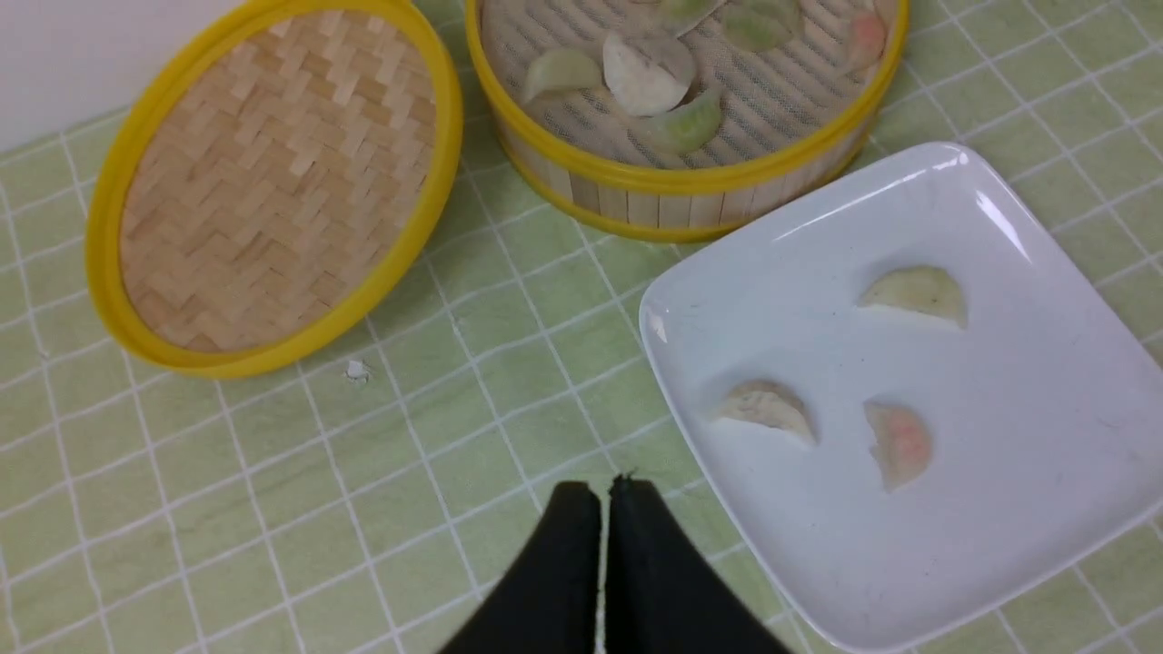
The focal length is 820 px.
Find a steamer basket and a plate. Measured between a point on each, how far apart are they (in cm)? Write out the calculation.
Steamer basket: at (651, 196), depth ≈ 45.5 cm
Plate: at (1031, 389), depth ≈ 45.0 cm
Difference in the image plane ≈ 23.3 cm
Depth difference = 45.5 − 45.0 = 0.5 cm
Straight-line distance = √(difference in the image plane² + depth difference²) = √(23.3² + 0.5²) = 23.3 cm
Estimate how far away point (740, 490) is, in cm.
43.9
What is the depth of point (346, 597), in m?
0.442
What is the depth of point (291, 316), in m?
0.451
